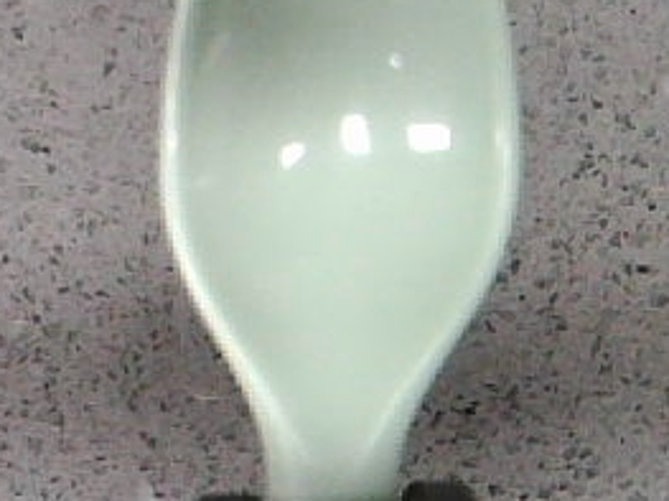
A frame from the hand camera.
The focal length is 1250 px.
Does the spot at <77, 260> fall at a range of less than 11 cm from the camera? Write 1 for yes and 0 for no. 0
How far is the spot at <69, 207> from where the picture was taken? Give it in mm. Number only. 264
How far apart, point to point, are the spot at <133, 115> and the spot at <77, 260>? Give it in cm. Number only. 3.3
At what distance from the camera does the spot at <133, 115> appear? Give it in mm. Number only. 266
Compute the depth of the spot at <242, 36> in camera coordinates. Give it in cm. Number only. 14.1
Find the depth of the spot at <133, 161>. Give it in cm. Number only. 26.5
